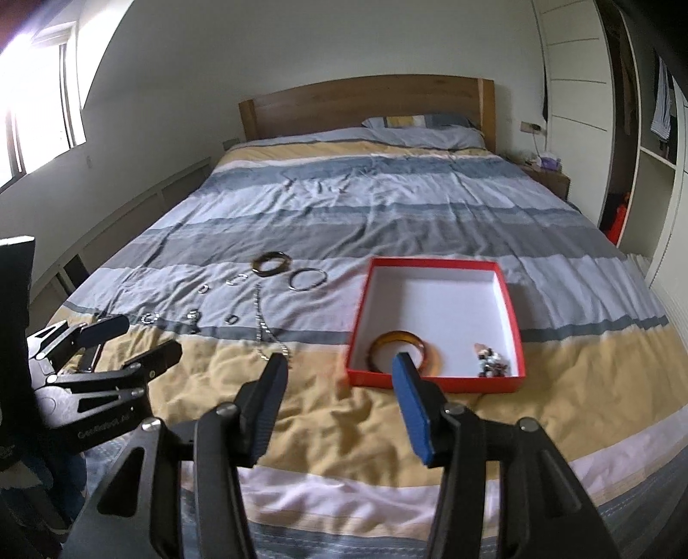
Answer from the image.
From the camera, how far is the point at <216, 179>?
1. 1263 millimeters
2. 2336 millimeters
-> 1
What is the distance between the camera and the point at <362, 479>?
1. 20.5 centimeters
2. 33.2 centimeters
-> 1
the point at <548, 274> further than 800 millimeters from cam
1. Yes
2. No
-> 2
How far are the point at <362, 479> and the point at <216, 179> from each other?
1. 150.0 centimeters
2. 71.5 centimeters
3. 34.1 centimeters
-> 1
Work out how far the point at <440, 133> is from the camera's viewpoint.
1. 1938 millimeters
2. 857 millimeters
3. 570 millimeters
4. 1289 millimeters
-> 4
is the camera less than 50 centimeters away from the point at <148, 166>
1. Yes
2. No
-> 2
